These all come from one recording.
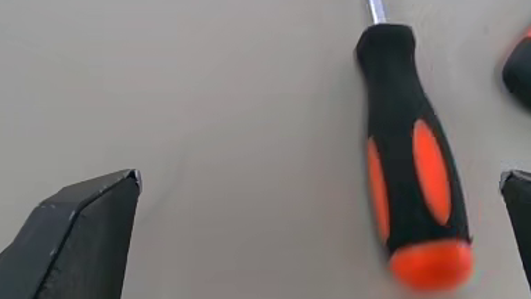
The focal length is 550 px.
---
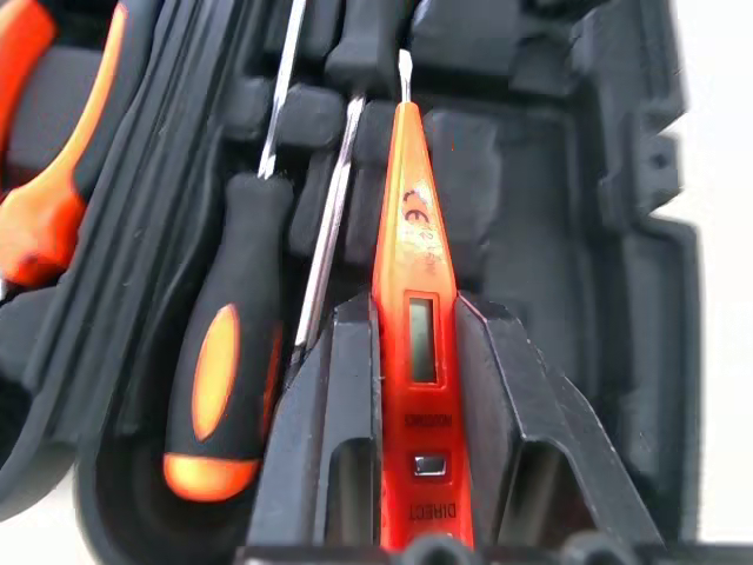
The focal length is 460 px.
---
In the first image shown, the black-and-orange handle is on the right.
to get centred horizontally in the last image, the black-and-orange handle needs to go right.
